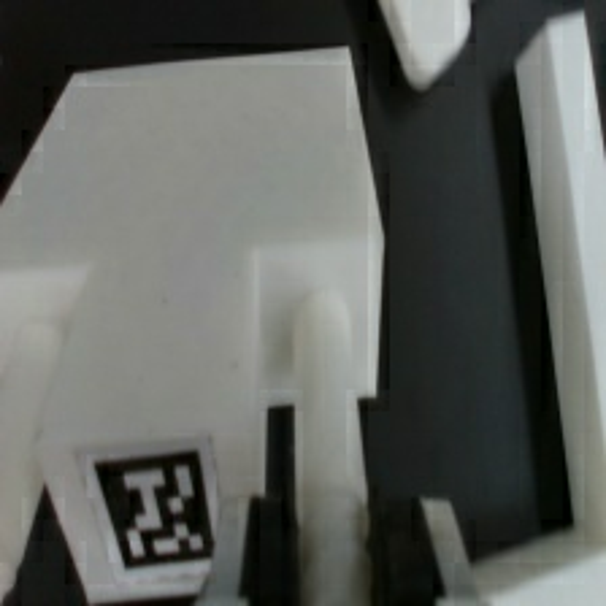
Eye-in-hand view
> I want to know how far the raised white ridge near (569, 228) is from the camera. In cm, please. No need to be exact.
The depth is 21 centimetres.
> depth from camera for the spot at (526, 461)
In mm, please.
The depth is 228 millimetres.
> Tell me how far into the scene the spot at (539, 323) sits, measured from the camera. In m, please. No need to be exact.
I'd say 0.23 metres.
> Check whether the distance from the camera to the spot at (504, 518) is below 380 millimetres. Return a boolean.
True
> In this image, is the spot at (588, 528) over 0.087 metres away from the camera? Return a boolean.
True
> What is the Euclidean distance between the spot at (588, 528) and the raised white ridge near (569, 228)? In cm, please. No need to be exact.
About 8 centimetres, straight-line.
